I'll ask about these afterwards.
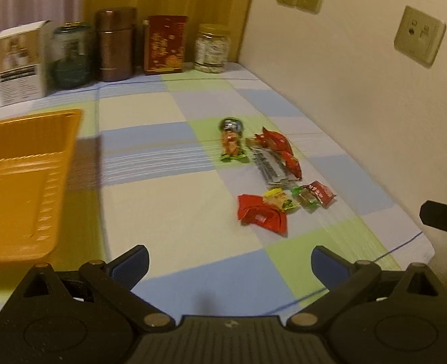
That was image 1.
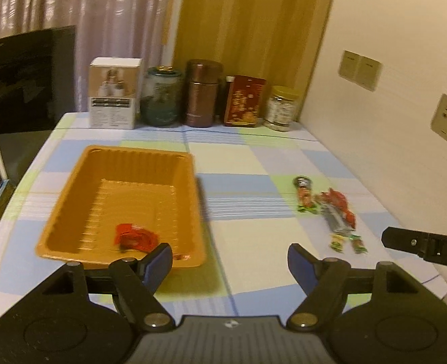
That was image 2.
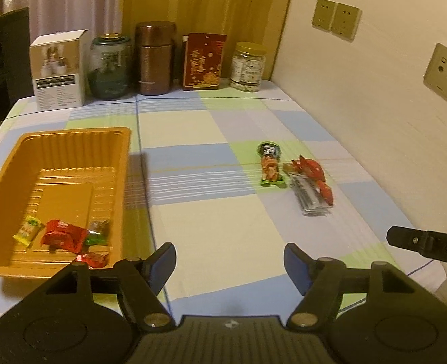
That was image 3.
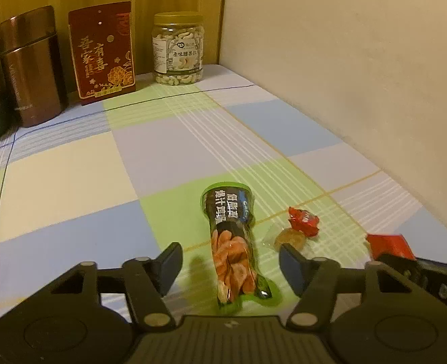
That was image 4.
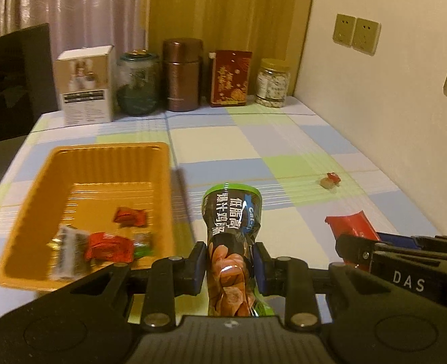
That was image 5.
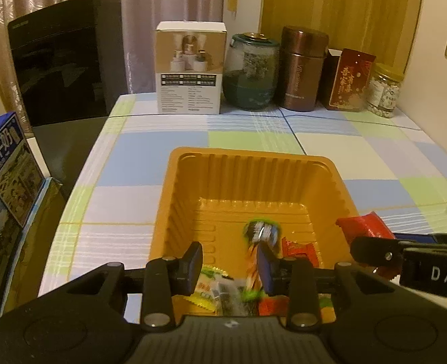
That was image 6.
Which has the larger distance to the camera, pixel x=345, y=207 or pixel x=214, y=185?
Pixel x=214, y=185.

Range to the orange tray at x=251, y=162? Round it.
31cm.

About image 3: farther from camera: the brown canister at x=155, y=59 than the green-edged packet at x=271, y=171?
Yes.

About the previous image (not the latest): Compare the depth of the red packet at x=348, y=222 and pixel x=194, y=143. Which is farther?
Pixel x=194, y=143.

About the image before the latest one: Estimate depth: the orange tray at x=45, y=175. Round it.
32cm.

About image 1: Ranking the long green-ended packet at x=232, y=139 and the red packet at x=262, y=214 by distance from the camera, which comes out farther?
The long green-ended packet.

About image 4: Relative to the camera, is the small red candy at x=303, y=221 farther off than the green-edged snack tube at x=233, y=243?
Yes.

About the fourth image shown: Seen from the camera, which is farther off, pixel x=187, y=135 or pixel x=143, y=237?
Pixel x=187, y=135.

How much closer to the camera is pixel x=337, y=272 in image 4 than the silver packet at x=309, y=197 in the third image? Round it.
30cm.

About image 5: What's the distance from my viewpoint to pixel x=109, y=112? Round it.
57cm.

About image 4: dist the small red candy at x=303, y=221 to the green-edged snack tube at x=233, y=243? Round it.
6cm.

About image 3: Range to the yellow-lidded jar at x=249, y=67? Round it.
67cm.

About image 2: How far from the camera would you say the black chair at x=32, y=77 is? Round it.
62cm.

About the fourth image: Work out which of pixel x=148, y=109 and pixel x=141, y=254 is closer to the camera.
Pixel x=141, y=254.

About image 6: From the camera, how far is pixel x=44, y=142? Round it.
70cm.

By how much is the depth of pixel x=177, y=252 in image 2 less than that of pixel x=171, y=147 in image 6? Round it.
6cm.

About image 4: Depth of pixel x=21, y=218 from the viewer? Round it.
19cm.

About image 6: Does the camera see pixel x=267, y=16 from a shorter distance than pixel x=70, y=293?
No.

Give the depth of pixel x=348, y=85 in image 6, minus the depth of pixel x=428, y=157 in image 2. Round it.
10cm.

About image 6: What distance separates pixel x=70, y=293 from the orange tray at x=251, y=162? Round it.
27cm.

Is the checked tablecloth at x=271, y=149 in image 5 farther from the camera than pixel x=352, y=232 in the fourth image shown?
Yes.

